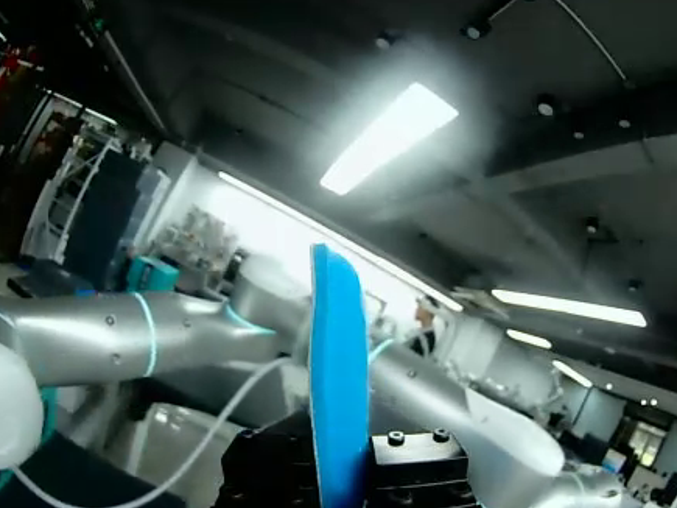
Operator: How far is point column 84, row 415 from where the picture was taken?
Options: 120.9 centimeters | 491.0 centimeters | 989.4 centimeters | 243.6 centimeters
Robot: 120.9 centimeters
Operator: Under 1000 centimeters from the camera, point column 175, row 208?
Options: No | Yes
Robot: Yes
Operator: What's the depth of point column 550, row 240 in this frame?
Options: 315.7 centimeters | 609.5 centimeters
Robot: 315.7 centimeters
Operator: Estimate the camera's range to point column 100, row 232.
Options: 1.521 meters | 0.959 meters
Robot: 1.521 meters
